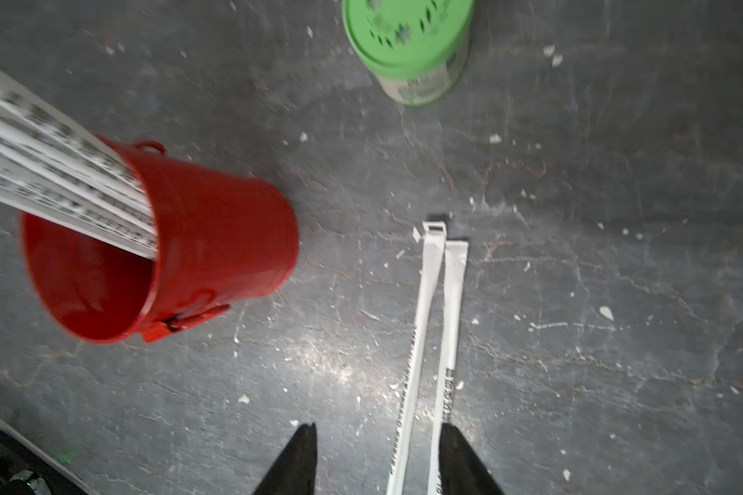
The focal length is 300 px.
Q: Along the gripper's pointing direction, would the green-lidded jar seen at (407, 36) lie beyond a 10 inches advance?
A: No.
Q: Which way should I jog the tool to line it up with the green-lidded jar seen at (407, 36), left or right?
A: right
